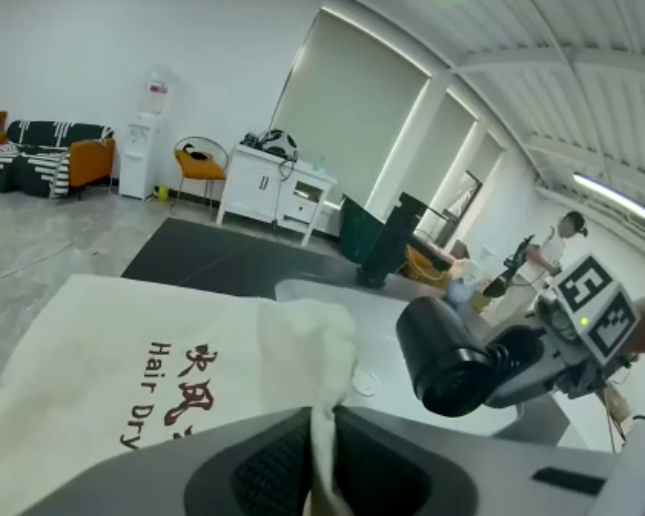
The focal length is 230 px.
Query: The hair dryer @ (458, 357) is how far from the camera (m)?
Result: ~0.135 m
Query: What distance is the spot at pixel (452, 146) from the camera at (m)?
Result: ~3.012 m
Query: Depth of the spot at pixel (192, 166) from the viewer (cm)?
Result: ~185.1 cm
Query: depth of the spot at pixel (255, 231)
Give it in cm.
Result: ~237.0 cm
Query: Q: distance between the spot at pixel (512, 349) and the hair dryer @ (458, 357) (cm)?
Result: ~15.8 cm
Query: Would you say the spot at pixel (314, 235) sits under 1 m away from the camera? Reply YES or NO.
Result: NO
